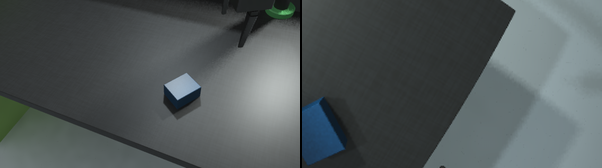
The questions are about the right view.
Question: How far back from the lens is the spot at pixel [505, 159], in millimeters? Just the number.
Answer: 1225

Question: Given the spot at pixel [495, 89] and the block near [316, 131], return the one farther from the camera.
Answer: spot at pixel [495, 89]

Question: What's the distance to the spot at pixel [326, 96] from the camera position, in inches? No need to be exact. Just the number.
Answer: 16

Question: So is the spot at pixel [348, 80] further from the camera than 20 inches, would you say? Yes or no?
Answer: no

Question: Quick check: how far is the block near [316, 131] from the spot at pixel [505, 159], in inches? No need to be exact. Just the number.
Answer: 39

